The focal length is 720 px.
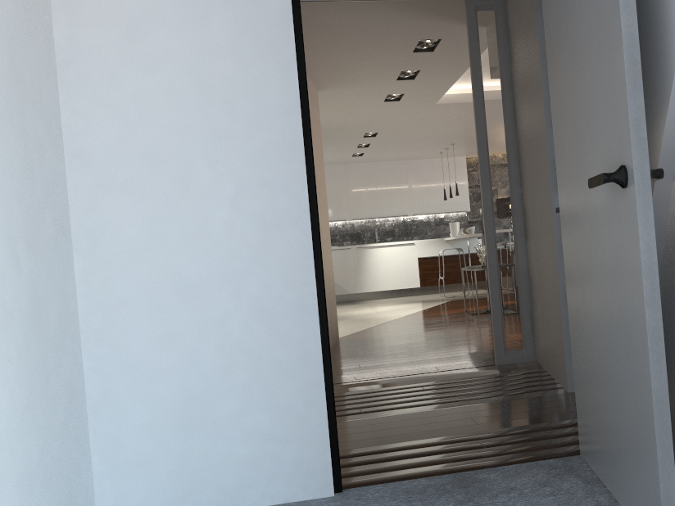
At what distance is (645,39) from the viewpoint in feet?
6.15

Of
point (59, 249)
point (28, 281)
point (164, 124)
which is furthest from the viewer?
point (164, 124)

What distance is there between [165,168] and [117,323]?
1.75 feet

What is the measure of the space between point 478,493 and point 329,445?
0.53 meters

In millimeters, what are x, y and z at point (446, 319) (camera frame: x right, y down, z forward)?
(1240, 765, 8168)

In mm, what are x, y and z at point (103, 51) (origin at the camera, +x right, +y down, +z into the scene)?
(-756, -660, 2474)

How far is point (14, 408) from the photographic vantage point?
1862mm

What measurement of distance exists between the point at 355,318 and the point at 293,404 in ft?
23.1

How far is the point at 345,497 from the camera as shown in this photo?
248cm

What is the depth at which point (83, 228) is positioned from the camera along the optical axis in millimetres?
2463

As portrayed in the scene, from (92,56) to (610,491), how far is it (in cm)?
218

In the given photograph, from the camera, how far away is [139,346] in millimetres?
2469

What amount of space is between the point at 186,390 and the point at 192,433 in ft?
0.47

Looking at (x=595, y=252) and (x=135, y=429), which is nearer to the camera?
(x=595, y=252)

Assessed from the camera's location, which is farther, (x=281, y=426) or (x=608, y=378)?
(x=281, y=426)

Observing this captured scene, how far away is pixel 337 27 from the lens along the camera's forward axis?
533 centimetres

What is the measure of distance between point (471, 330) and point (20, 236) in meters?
5.39

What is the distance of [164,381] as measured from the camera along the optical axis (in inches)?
97.4

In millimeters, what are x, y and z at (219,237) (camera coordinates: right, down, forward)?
(-392, -54, 2490)

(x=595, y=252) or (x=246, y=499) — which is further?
(x=246, y=499)

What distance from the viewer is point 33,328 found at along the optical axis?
205 cm

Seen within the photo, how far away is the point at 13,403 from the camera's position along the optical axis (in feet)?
6.10

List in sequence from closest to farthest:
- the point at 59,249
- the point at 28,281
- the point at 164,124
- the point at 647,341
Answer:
the point at 647,341, the point at 28,281, the point at 59,249, the point at 164,124
